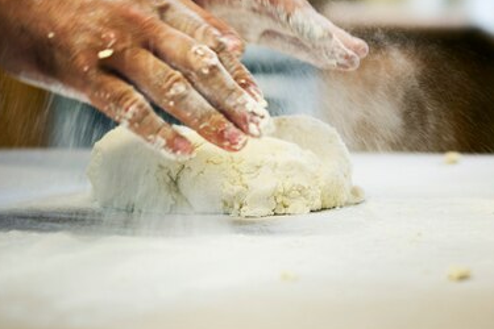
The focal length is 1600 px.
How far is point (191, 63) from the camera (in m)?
0.895
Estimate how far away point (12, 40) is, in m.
0.906
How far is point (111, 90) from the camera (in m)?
0.891
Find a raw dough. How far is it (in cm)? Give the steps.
Pixel: (227, 177)
Edge pixels: (90, 177), (351, 169)
Size in the image = √((351 - 90)² + (177 - 169)²) = 261 px
Actual size ≈ 16.0 cm
Depth = focal length × actual size / size in the image = 1600 × 16.0 / 261 = 98.1 cm
